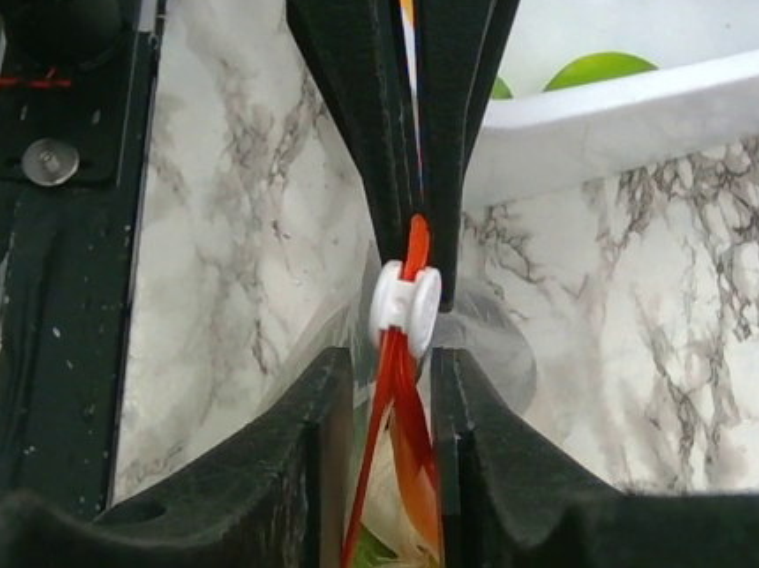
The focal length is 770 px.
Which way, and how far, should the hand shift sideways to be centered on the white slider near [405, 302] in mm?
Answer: right: 3 mm
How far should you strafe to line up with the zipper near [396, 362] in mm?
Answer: right: 1 mm
